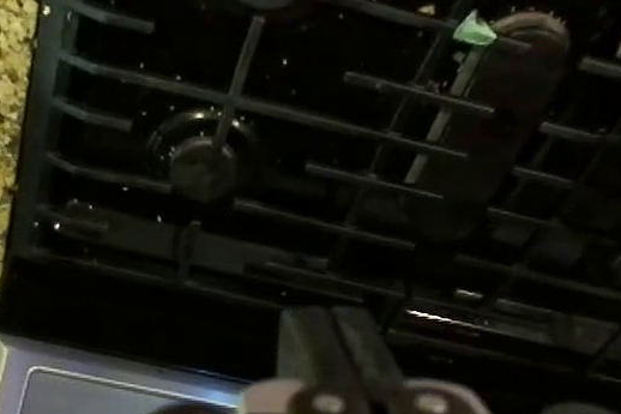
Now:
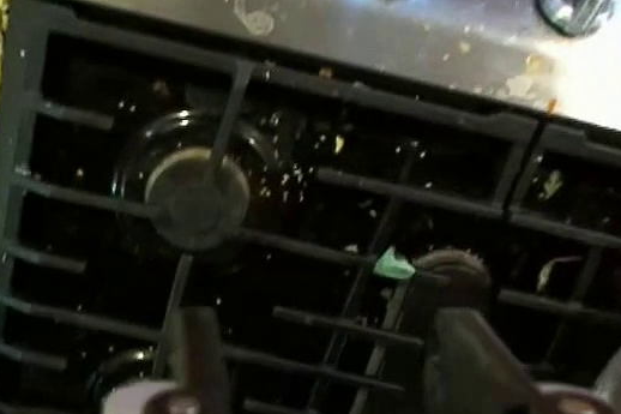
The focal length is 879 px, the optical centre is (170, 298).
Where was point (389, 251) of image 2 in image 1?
[470, 15]
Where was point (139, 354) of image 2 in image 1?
[200, 114]
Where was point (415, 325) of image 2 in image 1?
[487, 92]
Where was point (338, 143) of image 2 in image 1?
out of view
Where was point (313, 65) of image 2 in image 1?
out of view
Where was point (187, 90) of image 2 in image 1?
out of view
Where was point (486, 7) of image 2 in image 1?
out of view
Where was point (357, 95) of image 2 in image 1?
out of view
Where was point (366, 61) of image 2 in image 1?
out of view
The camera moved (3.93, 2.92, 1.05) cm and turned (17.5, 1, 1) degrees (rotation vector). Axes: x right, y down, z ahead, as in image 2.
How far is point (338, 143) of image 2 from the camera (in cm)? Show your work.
Same point in image 1: out of view, so can't triangulate
Depth by eye: about 67.6 cm
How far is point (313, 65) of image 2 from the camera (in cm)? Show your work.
Same point in image 1: out of view, so can't triangulate
Depth by eye: about 61.8 cm
